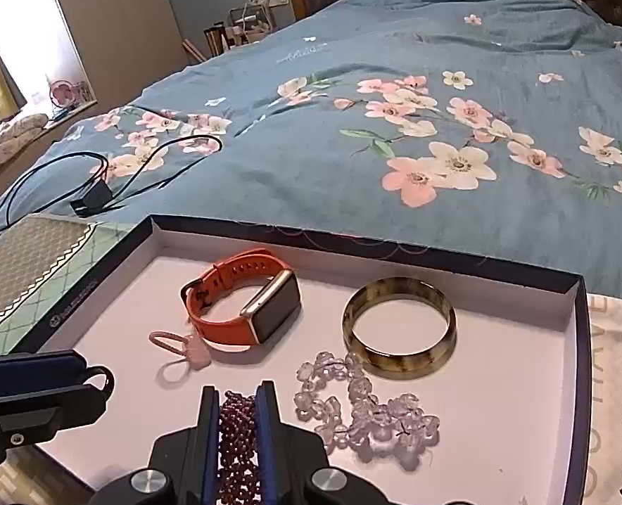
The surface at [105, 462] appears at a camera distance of 183mm.
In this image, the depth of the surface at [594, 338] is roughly 201mm.
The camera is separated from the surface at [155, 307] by 276mm.
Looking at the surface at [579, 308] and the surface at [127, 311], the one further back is the surface at [127, 311].
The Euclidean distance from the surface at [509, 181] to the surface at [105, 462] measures 480mm.
